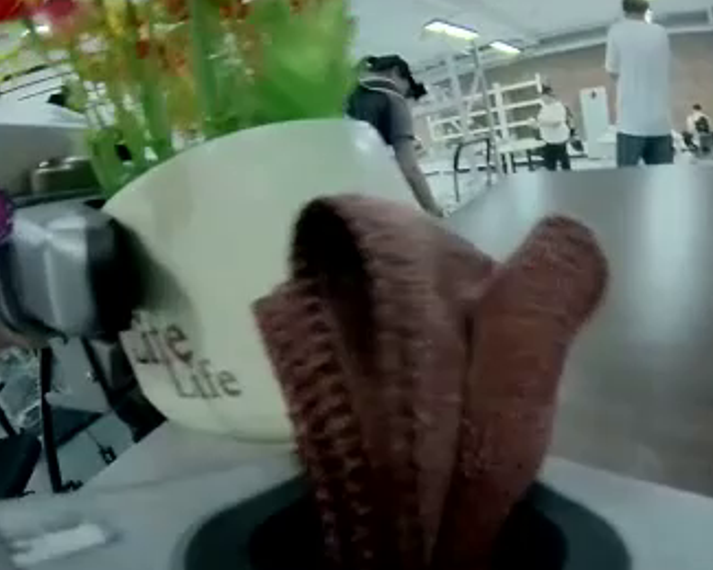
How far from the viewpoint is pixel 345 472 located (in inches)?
2.64

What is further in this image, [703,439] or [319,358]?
[703,439]

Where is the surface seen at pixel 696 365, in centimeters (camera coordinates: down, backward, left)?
(6.4, -16.6, -25.0)

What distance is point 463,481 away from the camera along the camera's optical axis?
0.207 feet

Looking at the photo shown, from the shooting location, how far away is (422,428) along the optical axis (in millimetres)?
61

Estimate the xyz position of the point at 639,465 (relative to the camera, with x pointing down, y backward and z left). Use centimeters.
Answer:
(10.9, -13.6, -15.9)

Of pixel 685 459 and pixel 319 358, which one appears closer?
pixel 319 358

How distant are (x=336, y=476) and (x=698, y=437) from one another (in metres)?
0.223

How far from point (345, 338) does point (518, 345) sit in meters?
0.036

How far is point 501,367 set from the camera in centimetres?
6.3

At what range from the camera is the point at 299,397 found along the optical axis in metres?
0.069

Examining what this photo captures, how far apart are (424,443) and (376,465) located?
0.039ft

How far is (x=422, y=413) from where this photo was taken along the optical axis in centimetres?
6.2

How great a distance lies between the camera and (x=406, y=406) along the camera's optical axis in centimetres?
6.2

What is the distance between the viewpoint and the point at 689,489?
107mm

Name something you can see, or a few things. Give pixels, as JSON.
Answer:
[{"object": "flower pot", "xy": [218, 257]}]

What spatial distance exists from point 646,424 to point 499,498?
0.599 ft

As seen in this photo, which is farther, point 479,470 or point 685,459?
point 685,459
